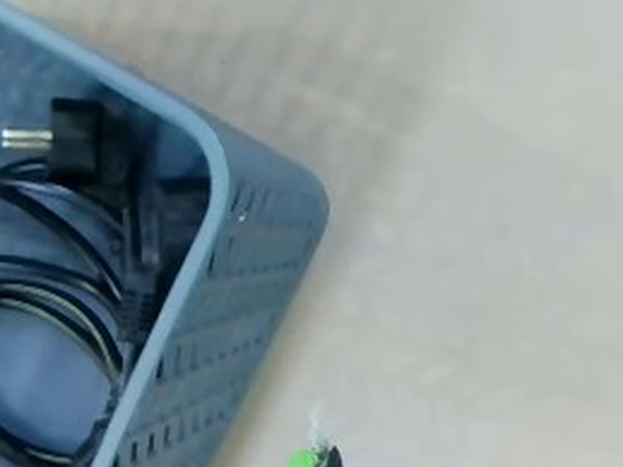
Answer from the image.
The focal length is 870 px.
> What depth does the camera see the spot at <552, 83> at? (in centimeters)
32.4 centimeters
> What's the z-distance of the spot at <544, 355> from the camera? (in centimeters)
32.6 centimeters
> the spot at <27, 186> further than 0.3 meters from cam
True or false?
true
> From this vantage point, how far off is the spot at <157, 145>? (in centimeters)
36.9 centimeters
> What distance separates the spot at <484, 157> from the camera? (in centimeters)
33.2 centimeters
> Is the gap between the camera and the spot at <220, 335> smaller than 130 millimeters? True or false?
false
